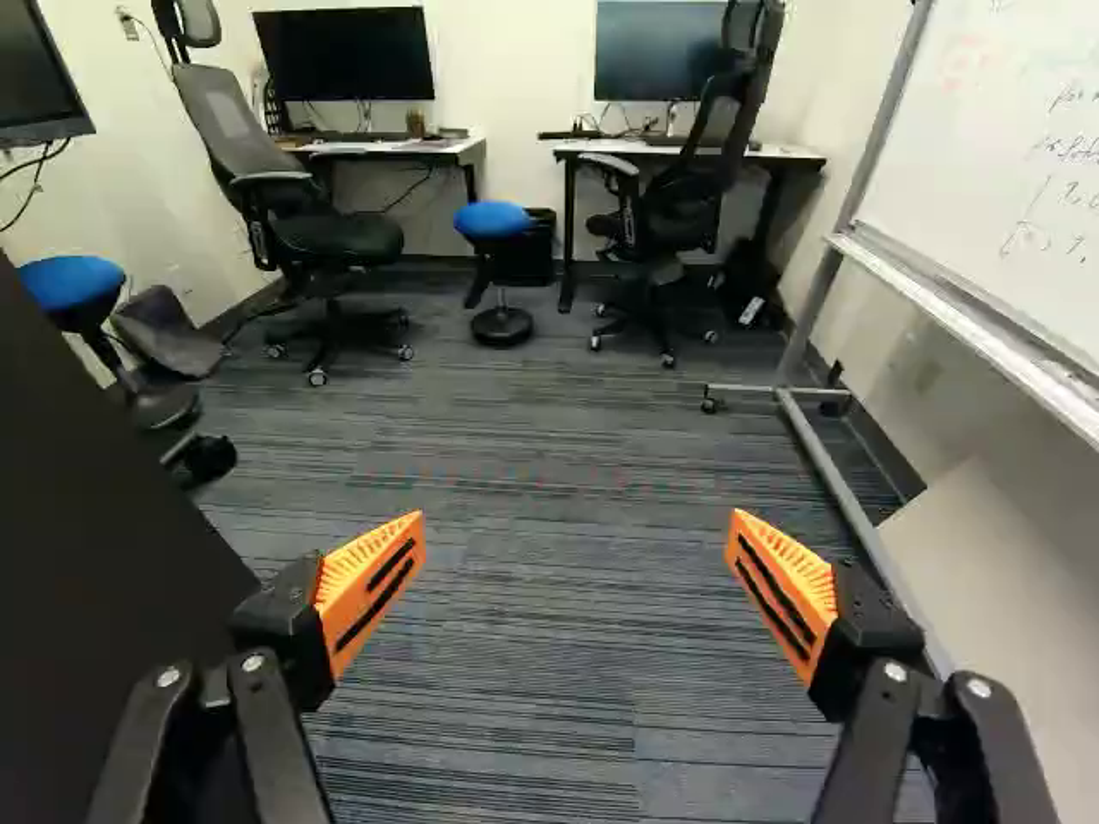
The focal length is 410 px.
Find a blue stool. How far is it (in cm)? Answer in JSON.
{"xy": [490, 224], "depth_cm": 166.2}
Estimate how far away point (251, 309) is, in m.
2.27
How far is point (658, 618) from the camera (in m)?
1.02
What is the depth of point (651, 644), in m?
0.97
